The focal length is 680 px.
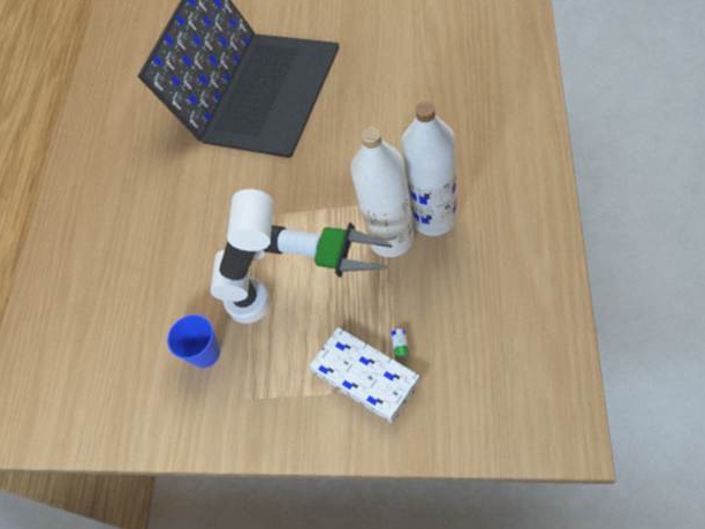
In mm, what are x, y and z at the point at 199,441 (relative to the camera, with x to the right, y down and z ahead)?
(-274, 319, 1202)

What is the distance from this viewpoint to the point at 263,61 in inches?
63.81

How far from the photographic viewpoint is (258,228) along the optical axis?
3.342ft

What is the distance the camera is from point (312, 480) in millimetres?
1993

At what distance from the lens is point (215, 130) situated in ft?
5.055

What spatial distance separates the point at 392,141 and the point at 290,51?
1.211 ft

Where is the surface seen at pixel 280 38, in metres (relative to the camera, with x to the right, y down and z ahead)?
(-0.173, -0.541, 1.650)

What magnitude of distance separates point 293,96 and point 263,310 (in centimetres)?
53.8

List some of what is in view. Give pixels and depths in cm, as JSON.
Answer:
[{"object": "cup", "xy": [194, 341], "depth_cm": 128.9}, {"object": "box", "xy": [365, 375], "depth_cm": 117.8}, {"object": "bottle", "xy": [383, 194], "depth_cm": 114.3}, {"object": "battery", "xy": [400, 345], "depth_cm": 120.6}]

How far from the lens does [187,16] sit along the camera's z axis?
58.68 inches

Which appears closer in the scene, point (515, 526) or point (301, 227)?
point (301, 227)

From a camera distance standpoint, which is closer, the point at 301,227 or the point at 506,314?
the point at 506,314

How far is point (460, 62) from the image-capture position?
1.538 m

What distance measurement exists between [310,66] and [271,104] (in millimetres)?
133

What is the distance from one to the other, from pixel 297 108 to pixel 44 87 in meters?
0.615

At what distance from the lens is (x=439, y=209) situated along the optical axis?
4.123 feet

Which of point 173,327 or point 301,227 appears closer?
point 173,327

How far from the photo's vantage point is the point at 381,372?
117.6cm
